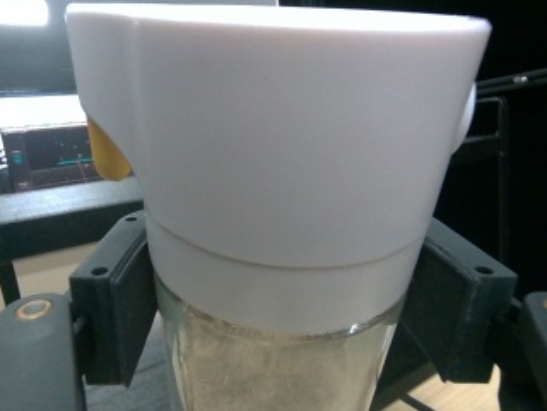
### Tell me if point x=284, y=297 is nearer to the camera than 12 cm. Format: JSON
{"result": true}

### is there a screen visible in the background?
Yes, at the left.

### distance from camera to point x=493, y=329? [cm] Format: JSON
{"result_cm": 7.5}

### What's the depth to the jar @ x=282, y=257? [cm] Format: JSON
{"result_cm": 5.9}

### Work out how far point x=284, y=297 is from point x=281, y=300. [cm] Format: JSON
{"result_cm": 0.1}

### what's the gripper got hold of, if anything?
It has a see-through container with a white top between its fingers.

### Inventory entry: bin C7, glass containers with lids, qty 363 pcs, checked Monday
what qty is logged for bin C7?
363 pcs

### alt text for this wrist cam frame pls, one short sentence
A close-up of a clear container with a wide white plastic top between two dark gripper fingers.

